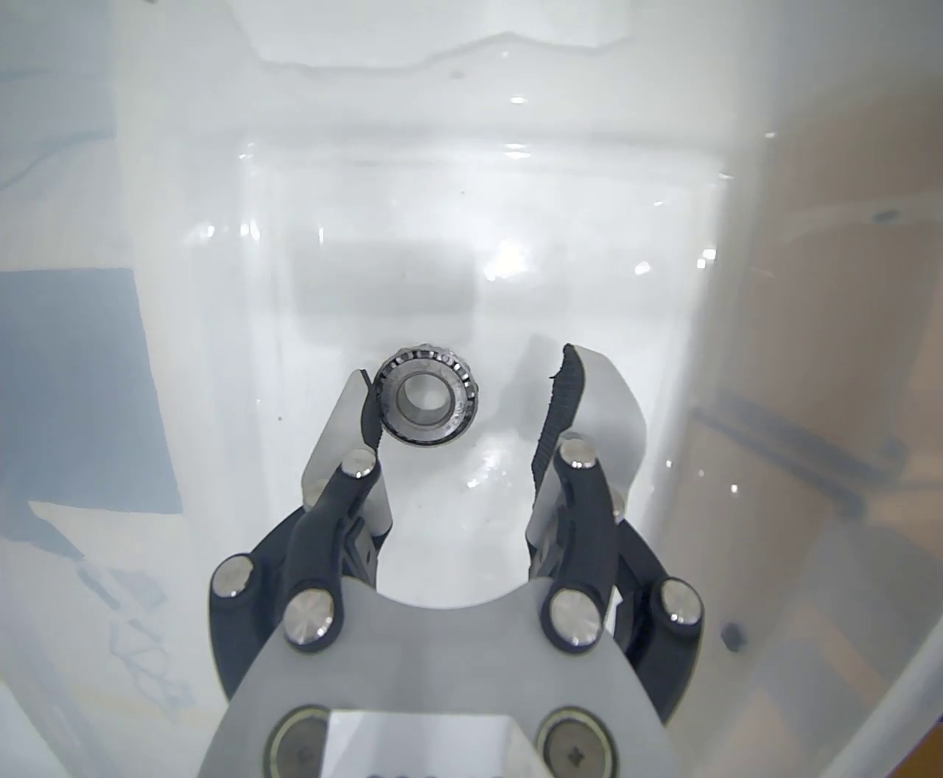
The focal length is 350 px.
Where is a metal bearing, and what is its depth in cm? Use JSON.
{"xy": [410, 422], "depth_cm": 12.5}
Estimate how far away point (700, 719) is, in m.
0.111
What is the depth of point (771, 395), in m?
0.097
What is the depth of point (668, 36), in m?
0.104
